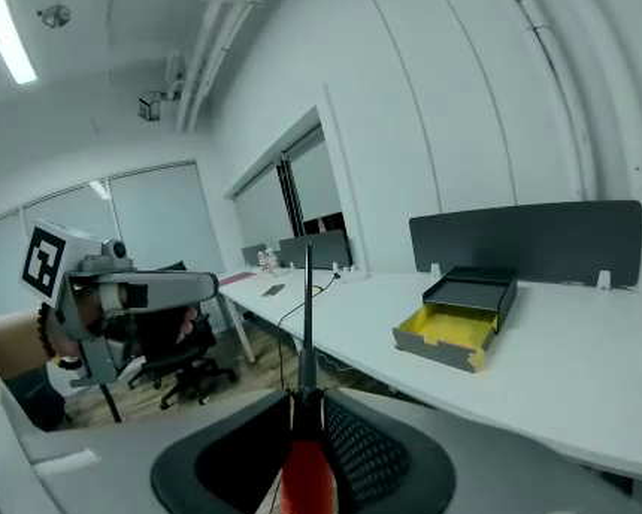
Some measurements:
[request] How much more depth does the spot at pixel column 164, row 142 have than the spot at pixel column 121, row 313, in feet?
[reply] 7.8 feet.
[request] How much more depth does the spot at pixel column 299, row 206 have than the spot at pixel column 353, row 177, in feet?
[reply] 2.6 feet.
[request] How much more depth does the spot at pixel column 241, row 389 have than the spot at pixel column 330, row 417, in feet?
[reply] 4.7 feet.
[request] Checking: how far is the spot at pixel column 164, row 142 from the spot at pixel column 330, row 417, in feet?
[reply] 12.0 feet.
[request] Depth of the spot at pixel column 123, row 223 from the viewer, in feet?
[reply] 7.3 feet.
